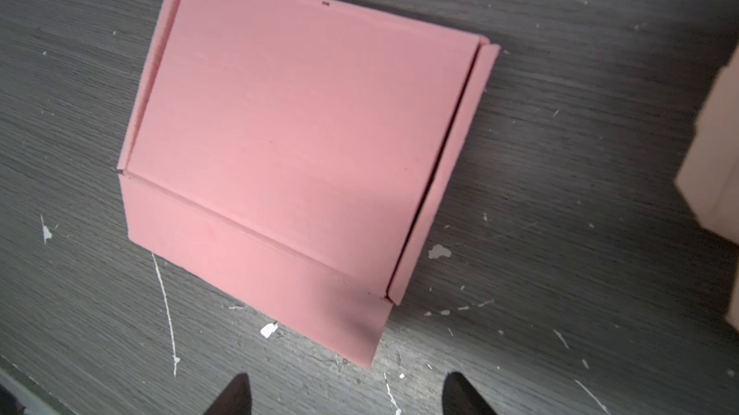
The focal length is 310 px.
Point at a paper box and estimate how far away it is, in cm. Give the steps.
Pixel: (306, 103)
Edges: (228, 292), (339, 1)
Apparent size = sqrt((339 - 228)^2 + (292 - 1)^2) = 311 px
True size ≈ 12.8 cm
Distance = focal length * true size / apparent size = 310 * 12.8 / 311 = 12.8 cm
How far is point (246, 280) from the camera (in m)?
0.135
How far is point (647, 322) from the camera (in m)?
0.134
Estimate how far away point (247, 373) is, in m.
0.182
